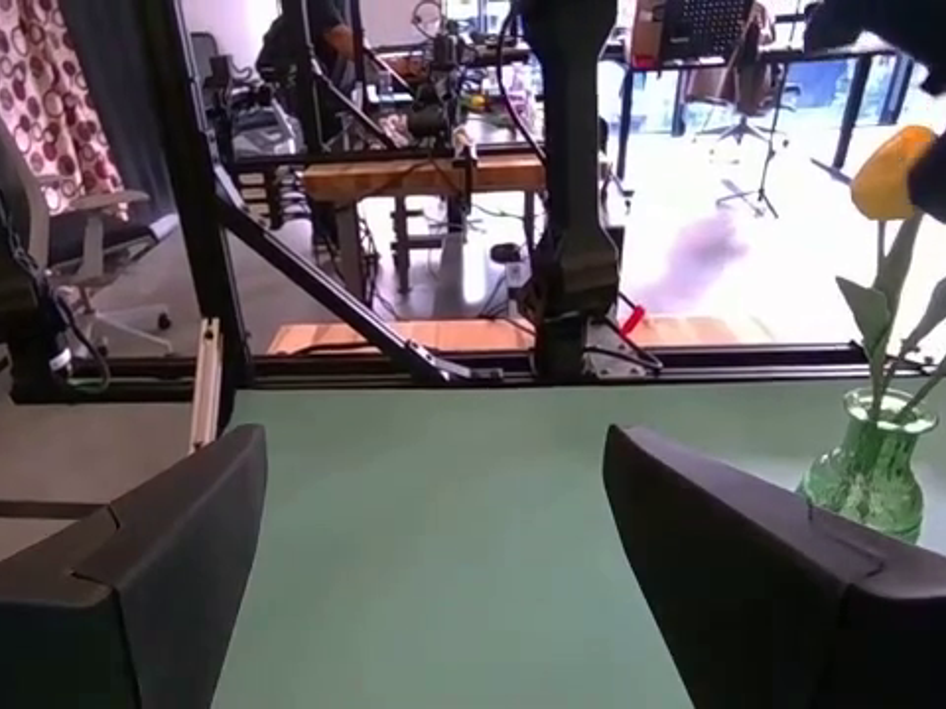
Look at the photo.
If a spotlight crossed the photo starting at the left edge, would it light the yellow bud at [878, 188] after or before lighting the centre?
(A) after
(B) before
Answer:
A
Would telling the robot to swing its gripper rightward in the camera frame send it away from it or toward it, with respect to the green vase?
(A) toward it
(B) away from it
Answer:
A
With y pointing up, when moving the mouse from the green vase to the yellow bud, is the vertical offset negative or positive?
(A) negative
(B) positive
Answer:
B
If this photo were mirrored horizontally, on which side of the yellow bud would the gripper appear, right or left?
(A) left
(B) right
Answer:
B
